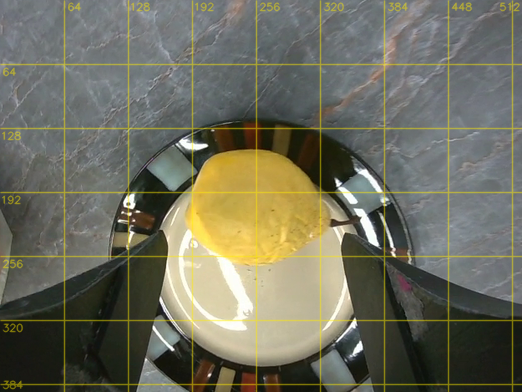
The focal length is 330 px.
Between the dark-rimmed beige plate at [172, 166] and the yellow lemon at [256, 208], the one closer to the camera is the yellow lemon.
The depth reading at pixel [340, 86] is 231 mm.
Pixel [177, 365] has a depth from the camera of 258 mm.
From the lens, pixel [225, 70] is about 240 mm away.
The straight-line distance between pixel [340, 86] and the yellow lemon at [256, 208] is 121 mm.
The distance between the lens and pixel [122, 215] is 242 mm.
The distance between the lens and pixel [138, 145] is 258 mm.
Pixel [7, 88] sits 266 mm from the camera.
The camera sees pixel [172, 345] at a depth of 259 mm.
